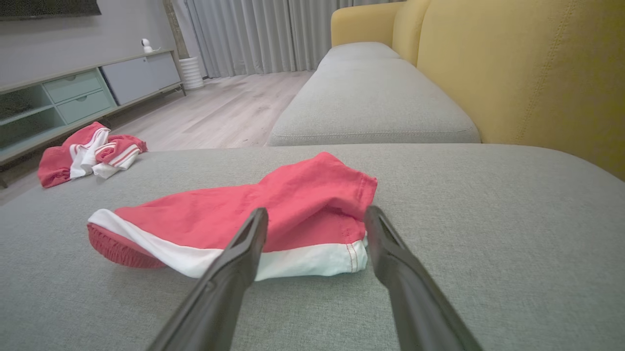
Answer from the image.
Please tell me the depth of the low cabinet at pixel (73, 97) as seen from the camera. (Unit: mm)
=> 1658 mm
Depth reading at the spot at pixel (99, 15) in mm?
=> 2035 mm
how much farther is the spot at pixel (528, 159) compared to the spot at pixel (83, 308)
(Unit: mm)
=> 144 mm
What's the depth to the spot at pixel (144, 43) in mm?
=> 2390 mm
